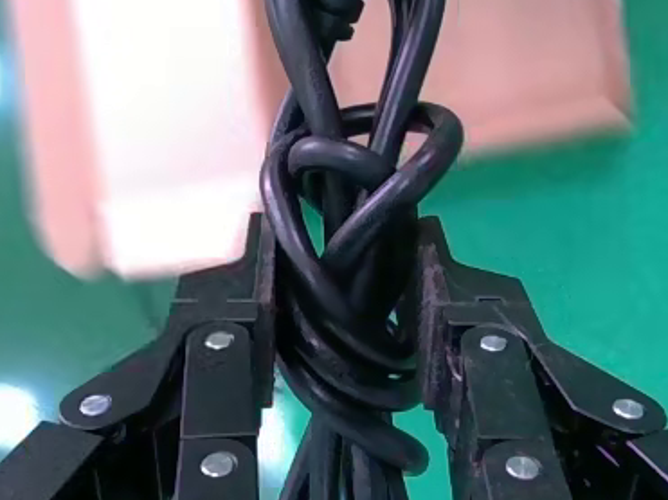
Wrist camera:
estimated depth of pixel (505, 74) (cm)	41.1
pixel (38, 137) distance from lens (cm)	51.1
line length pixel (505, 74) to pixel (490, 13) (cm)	3.3
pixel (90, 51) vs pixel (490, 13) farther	pixel (90, 51)
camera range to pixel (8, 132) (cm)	52.4
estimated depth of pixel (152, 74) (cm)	47.0
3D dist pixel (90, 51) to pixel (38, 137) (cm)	7.0
